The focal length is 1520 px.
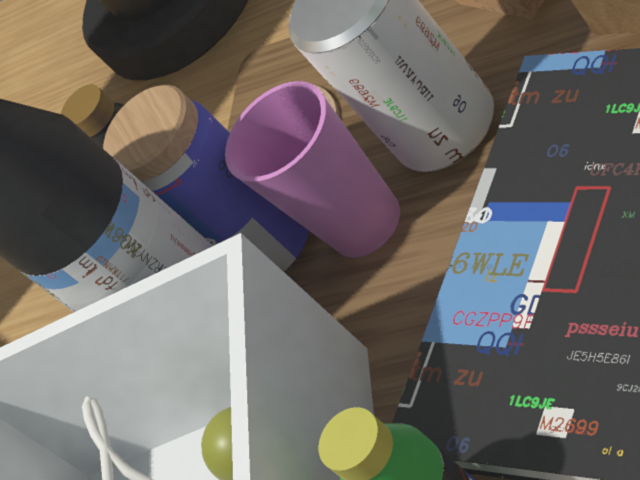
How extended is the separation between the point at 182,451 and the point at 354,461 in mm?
232

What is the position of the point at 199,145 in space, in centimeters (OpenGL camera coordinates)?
(-6.5, 5.1, -82.7)

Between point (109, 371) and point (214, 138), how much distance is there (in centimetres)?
13.9

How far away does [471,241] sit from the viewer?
807mm

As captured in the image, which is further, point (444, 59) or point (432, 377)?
point (444, 59)

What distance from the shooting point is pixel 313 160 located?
0.80 m

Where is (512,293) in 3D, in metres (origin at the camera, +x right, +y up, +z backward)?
(0.098, -0.027, -0.772)

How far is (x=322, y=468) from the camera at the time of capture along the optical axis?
72.4 cm

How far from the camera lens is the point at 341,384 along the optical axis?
30.77 inches

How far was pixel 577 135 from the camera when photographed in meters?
0.81

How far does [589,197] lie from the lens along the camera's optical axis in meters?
0.78

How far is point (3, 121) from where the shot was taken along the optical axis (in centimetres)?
73.1

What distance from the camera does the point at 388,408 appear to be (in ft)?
2.62

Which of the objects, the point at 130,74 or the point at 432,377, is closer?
the point at 432,377

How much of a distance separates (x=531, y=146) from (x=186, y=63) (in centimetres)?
33.1

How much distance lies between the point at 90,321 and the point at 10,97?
1.469ft

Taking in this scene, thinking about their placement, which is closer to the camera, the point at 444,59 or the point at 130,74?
the point at 444,59
